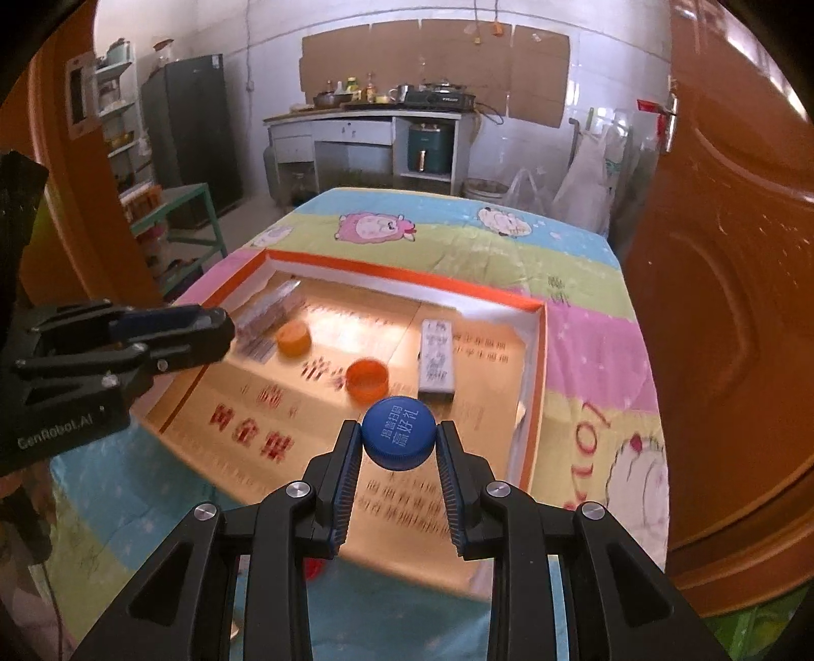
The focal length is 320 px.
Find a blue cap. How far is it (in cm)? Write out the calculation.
Pixel: (400, 431)
Edge pixels: (399, 395), (399, 471)
Apparent size = 471 - 395 = 76 px
Real size ≈ 3.0 cm
Depth = focal length * real size / apparent size = 320 * 3.0 / 76 = 12.6 cm
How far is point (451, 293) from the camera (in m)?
0.278
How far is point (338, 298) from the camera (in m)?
0.303
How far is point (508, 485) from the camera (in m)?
0.079
